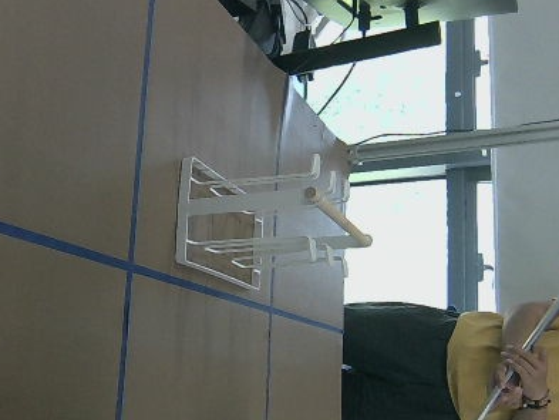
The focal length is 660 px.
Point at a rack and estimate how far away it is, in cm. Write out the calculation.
Pixel: (241, 249)
Edges: (179, 224), (348, 220)
Apparent size = sqrt((348 - 179)^2 + (224 - 220)^2) = 169 px
Physical size: about 20.5 cm
Distance from the camera = focal length * physical size / apparent size = 660 * 20.5 / 169 = 80.1 cm
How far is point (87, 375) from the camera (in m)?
0.64
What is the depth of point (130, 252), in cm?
71.2
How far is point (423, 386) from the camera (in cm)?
158.1
